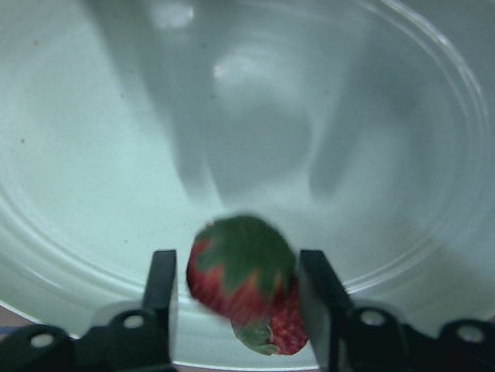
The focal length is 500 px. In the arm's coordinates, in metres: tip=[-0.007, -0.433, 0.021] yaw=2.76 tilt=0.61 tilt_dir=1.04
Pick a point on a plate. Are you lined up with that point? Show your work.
Plate: at (127, 77)
Going straight down, the gripper lands at: (243, 216)
Gap right in the picture: about -0.033 m
Gap up in the picture: about 0.061 m
Picture right, in the arm's axes = (cos(yaw), sin(yaw)) = (cos(2.76), sin(2.76)) = (-0.928, 0.372)
Picture up, in the arm's axes = (-sin(yaw), cos(yaw)) = (-0.372, -0.928)
Move = gap right * picture right + gap up * picture up = -0.033 * (-0.928, 0.372) + 0.061 * (-0.372, -0.928) = (0.008, -0.069) m
New position = tip + move = (-0.007, -0.433) + (0.008, -0.069) = (0.001, -0.502) m
Distance to move = sqrt(0.008^2 + (-0.069)^2) = 0.069 m
Lined up (within 0.02 m)? 0.069 >= 0.02, so no
